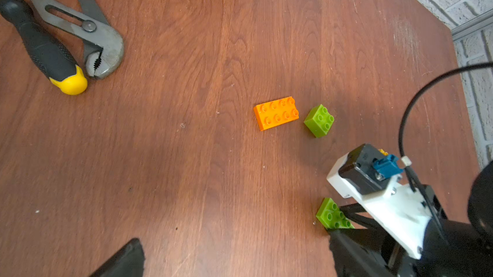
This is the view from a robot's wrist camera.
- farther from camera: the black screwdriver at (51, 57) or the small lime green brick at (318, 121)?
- the small lime green brick
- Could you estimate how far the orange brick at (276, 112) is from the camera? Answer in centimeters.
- about 27.1 centimeters
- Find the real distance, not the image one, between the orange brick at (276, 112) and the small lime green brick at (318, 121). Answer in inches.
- about 2.6 inches
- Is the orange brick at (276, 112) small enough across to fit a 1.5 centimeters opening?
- nope
